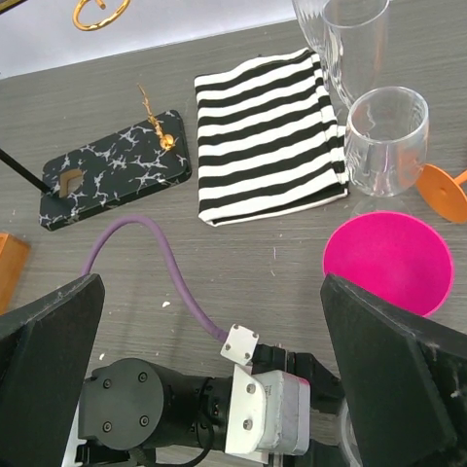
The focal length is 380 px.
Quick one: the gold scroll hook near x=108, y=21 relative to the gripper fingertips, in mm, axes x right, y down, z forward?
(-89, -201, 171)
